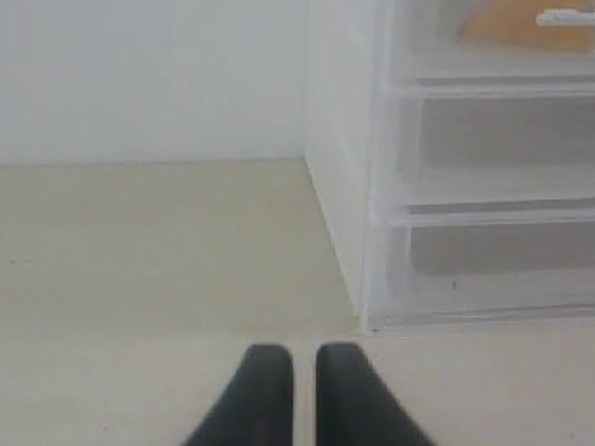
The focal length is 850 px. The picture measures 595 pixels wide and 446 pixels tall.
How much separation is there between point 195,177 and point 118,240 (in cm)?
10.5

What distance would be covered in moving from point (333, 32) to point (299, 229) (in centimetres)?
12.7

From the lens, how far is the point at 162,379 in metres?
0.409

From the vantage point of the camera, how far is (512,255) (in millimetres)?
477

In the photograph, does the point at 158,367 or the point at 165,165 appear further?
the point at 165,165

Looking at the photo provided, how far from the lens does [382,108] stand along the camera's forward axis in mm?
412

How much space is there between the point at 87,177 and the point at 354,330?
263 millimetres

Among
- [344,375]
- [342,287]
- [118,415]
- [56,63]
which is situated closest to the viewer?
[344,375]

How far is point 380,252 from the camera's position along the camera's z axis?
43.6 centimetres

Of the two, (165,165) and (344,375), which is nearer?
(344,375)

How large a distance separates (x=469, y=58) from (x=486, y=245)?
108 millimetres

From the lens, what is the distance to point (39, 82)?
0.630 m

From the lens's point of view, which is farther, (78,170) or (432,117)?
(78,170)

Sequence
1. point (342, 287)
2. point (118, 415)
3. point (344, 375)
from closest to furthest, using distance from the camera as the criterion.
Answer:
1. point (344, 375)
2. point (118, 415)
3. point (342, 287)

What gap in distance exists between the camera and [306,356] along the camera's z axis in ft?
1.403

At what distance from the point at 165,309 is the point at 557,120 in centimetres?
23.1

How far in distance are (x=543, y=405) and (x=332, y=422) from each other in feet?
1.074

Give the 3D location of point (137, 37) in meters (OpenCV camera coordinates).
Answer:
(-0.117, -0.136, 0.626)

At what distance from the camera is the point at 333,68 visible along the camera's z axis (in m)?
0.514

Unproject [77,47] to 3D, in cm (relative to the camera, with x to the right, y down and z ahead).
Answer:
(-16.0, -12.8, 62.3)

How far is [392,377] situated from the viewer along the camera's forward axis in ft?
1.354

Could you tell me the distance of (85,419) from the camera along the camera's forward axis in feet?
1.253

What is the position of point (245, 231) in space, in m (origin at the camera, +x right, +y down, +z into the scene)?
(-0.033, 0.006, 0.545)
